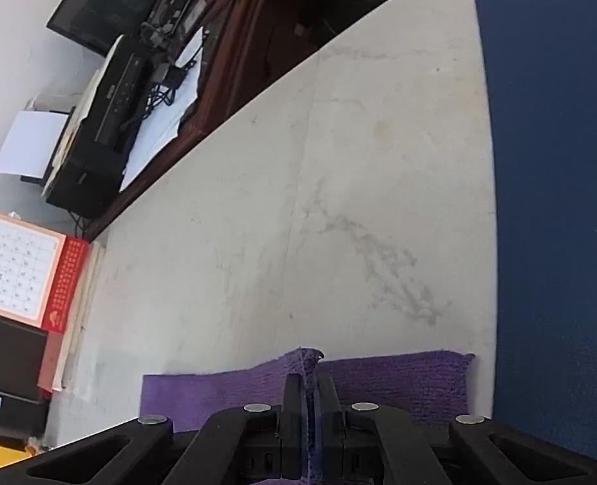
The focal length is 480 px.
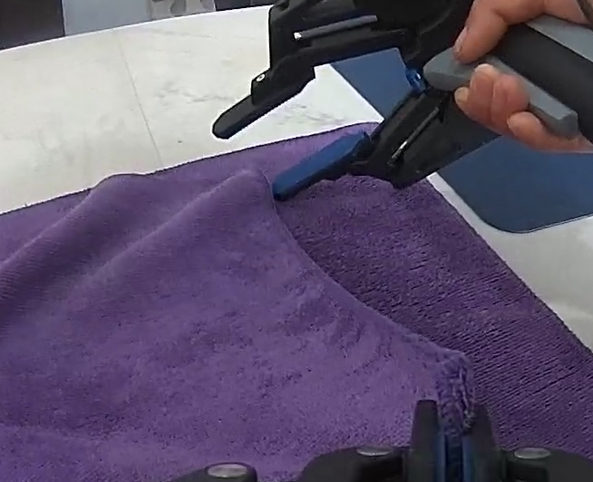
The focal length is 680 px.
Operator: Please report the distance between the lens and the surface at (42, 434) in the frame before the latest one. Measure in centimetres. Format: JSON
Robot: {"result_cm": 80.6}
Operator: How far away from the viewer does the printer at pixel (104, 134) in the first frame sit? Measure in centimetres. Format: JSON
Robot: {"result_cm": 91.6}
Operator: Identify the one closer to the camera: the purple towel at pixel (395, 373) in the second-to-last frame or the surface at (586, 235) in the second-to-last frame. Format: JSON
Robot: {"result": "surface at (586, 235) in the second-to-last frame"}
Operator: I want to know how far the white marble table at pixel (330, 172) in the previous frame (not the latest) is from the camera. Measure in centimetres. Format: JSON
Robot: {"result_cm": 31.1}
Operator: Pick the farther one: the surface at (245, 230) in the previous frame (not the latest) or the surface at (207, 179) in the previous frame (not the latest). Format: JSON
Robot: {"result": "surface at (207, 179) in the previous frame (not the latest)"}
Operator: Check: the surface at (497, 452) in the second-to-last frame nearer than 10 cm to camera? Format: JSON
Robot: {"result": true}
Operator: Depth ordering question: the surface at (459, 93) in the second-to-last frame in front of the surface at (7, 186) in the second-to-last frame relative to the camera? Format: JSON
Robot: {"result": true}
